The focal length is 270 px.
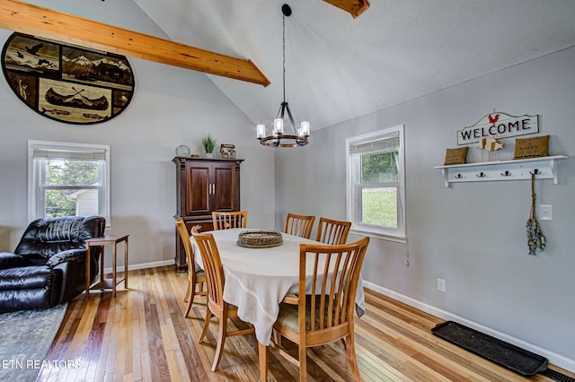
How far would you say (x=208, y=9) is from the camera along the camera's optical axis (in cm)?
369

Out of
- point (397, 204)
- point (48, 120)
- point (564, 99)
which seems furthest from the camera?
point (48, 120)

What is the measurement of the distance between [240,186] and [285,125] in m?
1.49

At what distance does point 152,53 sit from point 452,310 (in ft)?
14.9

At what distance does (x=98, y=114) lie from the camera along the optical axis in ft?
13.8

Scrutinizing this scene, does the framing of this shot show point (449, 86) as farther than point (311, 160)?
No

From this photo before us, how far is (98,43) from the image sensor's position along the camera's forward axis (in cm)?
310

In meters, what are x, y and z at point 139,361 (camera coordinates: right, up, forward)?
(-1.13, -1.31, 2.06)

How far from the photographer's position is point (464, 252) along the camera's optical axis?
2602 millimetres

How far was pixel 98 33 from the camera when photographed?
3102 mm

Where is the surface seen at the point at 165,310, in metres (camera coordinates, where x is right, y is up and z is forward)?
(-1.34, -1.32, 2.96)

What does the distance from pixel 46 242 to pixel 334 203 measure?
3897mm

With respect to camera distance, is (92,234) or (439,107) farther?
(92,234)

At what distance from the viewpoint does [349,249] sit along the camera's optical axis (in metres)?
1.59

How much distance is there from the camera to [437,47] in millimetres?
2449

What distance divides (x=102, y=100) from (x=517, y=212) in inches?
216

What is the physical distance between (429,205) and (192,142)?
13.2ft

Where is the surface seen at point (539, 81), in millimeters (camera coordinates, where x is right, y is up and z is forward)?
(1995, 871, 2127)

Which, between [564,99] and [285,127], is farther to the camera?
[285,127]

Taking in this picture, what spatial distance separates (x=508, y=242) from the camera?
7.55ft

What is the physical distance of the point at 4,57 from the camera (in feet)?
12.1

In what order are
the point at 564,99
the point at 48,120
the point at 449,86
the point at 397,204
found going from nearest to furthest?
1. the point at 564,99
2. the point at 449,86
3. the point at 397,204
4. the point at 48,120

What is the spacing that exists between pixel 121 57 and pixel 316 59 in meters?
3.27
